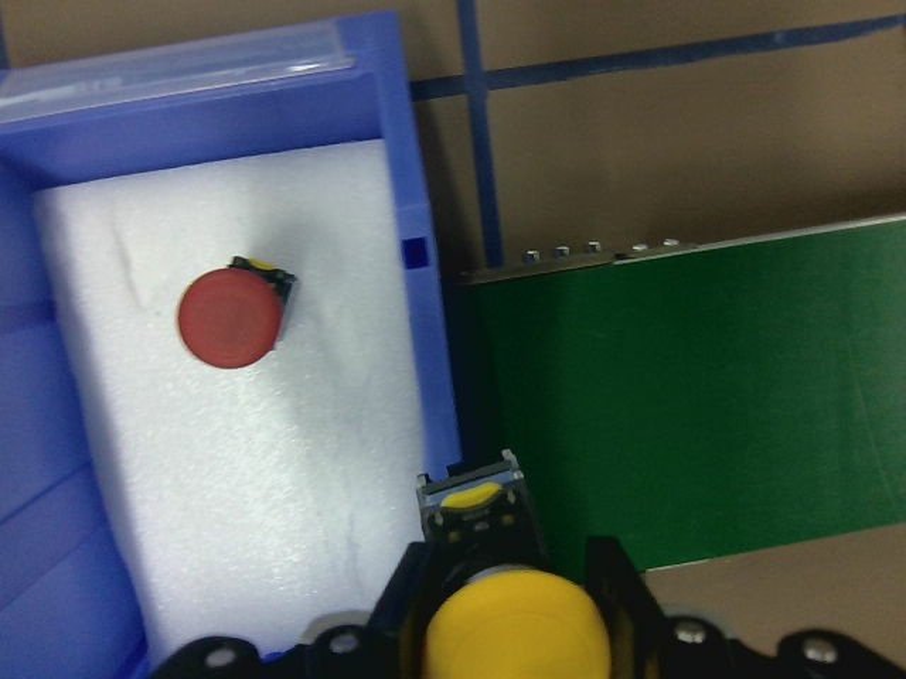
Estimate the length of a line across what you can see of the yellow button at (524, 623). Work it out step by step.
Physical span ≈ 3.5 cm
Edges: (431, 623), (603, 623)
Span in the image = 603 − 431 = 172 px
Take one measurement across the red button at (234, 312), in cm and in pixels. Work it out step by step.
Physical span ≈ 3.8 cm
Edges: (182, 298), (281, 326)
Span in the image = √((281 − 182)² + (326 − 298)²) = 103 px
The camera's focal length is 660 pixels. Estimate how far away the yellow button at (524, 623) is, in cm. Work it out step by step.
Distance = focal length × physical span ÷ span in the image = 660 × 3.5 ÷ 172 = 13.4 cm
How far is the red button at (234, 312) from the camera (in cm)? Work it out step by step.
Distance = focal length × physical span ÷ span in the image = 660 × 3.8 ÷ 103 = 24.3 cm
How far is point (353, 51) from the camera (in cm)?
28.0
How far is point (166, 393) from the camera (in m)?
0.33
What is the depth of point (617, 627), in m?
0.13
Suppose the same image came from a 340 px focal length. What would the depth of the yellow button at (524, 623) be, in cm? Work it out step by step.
Distance = focal length × physical span ÷ span in the image = 340 × 3.5 ÷ 172 = 6.9 cm
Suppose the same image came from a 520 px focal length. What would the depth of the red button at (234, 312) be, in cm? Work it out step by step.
Distance = focal length × physical span ÷ span in the image = 520 × 3.8 ÷ 103 = 19.2 cm
